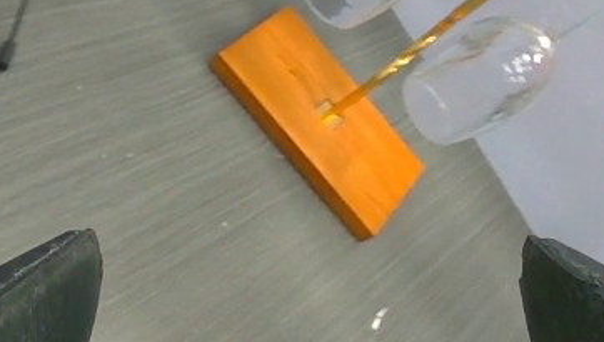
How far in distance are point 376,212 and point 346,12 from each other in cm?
21.9

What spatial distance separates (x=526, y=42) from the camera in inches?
17.62

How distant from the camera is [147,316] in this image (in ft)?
1.66

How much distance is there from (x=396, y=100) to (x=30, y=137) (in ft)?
1.30

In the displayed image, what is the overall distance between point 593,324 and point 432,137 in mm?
393

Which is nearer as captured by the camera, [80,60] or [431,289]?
[80,60]

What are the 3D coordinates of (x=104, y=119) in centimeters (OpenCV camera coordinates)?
(-15.0, -4.0, 55.1)

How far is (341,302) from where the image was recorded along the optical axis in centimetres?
61.4

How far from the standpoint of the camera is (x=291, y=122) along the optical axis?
63.8 centimetres

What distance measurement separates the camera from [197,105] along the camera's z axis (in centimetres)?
61.0

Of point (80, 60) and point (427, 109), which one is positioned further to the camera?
point (80, 60)

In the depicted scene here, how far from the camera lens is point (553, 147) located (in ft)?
2.73

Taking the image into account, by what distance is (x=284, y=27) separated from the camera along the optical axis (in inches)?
26.98

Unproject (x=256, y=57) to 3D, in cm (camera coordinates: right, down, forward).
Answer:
(-4.1, -10.2, 64.4)

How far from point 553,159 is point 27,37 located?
58.8 cm

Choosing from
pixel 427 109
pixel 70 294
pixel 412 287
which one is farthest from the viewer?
pixel 412 287

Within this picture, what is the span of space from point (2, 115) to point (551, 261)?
1.497 feet

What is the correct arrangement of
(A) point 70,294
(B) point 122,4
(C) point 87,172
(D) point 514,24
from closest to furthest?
(A) point 70,294, (D) point 514,24, (C) point 87,172, (B) point 122,4

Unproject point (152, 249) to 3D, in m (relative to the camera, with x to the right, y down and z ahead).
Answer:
(-0.109, 0.057, 0.530)

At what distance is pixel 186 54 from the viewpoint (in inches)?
24.62

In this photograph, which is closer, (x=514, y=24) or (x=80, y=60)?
(x=514, y=24)

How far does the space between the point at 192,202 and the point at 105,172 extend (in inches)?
2.82

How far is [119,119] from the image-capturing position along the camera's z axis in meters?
0.56
